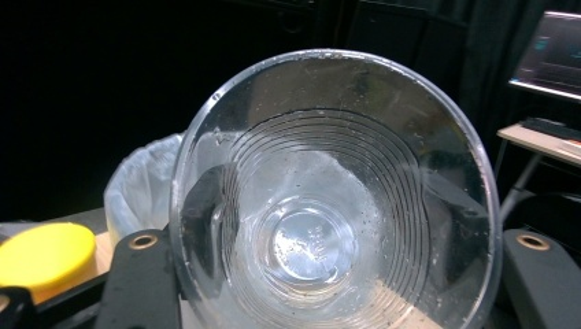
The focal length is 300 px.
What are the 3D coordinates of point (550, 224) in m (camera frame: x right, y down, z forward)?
(0.730, 0.168, 0.830)

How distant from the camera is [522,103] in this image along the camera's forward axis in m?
1.607

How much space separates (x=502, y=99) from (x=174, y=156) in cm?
193.4

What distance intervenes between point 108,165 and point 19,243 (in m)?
0.642

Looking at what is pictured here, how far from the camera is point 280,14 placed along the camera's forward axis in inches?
35.06

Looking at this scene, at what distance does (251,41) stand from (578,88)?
1.518 m

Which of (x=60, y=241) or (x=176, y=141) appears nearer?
(x=60, y=241)

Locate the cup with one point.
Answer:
(329, 199)

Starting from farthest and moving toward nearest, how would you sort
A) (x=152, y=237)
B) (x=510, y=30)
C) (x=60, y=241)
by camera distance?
(x=510, y=30)
(x=60, y=241)
(x=152, y=237)

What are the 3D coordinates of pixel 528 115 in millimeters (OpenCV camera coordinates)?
(1289, -262, 1598)

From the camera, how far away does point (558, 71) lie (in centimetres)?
140.0

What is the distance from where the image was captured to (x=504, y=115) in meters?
1.693

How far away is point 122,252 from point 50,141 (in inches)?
34.37

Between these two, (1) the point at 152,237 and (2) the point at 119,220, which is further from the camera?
(2) the point at 119,220

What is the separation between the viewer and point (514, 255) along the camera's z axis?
0.212ft

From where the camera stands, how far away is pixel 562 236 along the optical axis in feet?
2.700

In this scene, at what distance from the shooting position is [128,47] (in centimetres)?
73.4

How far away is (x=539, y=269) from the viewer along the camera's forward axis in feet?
0.200
